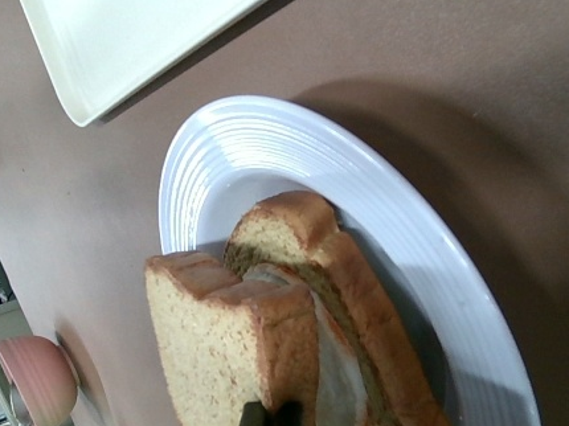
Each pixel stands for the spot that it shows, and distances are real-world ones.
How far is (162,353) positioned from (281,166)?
0.105 metres

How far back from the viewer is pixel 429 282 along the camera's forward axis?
0.488 feet

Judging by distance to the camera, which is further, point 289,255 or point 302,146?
point 289,255

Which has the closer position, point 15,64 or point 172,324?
point 172,324

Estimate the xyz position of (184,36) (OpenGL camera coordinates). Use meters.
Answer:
(-0.050, 0.088, -0.262)

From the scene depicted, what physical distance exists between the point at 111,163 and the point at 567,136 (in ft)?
1.139

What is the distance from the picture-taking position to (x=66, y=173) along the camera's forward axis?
0.520m

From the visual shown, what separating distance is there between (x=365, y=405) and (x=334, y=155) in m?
0.089

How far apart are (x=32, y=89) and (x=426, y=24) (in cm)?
46.2

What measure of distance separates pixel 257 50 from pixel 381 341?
0.437ft

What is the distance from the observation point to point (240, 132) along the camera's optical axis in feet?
0.644

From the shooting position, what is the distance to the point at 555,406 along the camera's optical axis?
0.163m

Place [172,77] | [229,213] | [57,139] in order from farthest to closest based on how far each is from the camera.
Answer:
[57,139], [172,77], [229,213]

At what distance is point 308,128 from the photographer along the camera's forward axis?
16.4 centimetres

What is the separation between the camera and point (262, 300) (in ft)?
0.511

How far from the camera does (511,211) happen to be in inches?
6.06

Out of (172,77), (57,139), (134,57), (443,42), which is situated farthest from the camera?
(57,139)

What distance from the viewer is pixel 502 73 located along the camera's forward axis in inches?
5.65

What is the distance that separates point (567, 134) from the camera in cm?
13.4

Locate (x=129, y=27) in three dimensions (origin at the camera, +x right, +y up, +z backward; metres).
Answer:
(-0.089, 0.107, -0.304)

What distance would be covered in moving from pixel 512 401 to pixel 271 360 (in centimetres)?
7.0

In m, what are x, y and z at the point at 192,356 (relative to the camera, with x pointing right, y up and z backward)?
(-0.035, -0.056, -0.197)

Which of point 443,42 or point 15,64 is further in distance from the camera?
point 15,64
